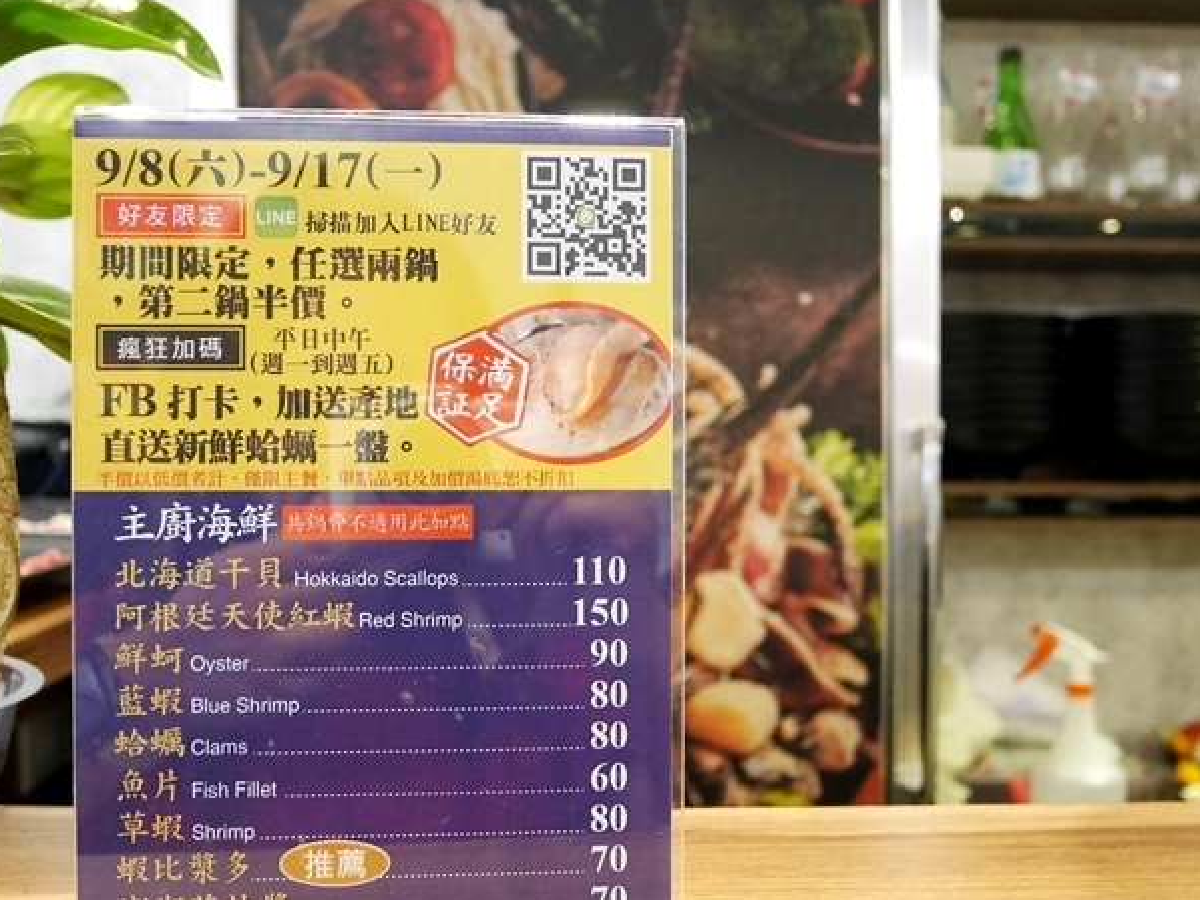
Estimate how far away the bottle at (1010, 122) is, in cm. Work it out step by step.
Edges: (1003, 48), (1025, 199)
Actual span ≈ 20.8 cm
Span in the image = √((1025 - 1003)² + (199 - 48)²) = 153 px
Focal length ≈ 1110 px
Distance from the camera = focal length · actual span / span in the image = 1110 · 20.8 / 153 = 150.9 cm
